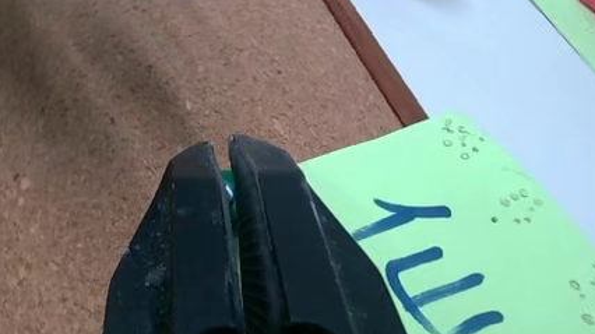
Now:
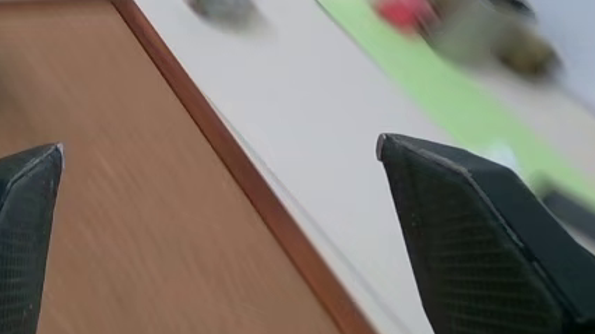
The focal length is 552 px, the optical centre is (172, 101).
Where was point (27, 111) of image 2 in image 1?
[183, 47]
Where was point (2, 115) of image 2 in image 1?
[154, 46]
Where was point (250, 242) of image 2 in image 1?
hidden
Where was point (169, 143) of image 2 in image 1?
[354, 118]
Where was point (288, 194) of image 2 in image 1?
hidden
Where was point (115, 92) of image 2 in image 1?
[287, 44]
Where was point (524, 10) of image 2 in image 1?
out of view
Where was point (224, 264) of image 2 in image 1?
hidden
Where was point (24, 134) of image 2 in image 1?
[179, 75]
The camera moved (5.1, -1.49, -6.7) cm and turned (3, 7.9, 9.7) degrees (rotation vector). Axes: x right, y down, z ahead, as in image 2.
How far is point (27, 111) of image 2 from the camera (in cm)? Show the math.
In image 1: (183, 47)
Lens distortion: small
Corrected for the turn = (183, 47) rotated by (-3, -7.9, -9.7) degrees = (100, 81)
Disparity in x = 100 − 27 = 73 px
Pixels from centre = 100 − 172 = -72 px
Depth = (focal length × move right − pixels from centre × move ahead) ÷ disparity = (552 × 5.1 − (-72) × (-6.7)) ÷ 73 = (2815.2 − 482.4) ÷ 73 = 2332.8 ÷ 73 = 32.0 cm
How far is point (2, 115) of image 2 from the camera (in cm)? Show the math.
In image 1: (154, 46)
Lens distortion: small
Corrected for the turn = (154, 46) rotated by (-3, -7.9, -9.7) degrees = (71, 85)
Disparity in x = 71 − 2 = 69 px
Pixels from centre = 71 − 172 = -101 px
Depth = (focal length × move right − pixels from centre × move ahead) ÷ disparity = (552 × 5.1 − (-101) × (-6.7)) ÷ 69 = (2815.2 − 676.7) ÷ 69 = 2138.5 ÷ 69 = 31.0 cm
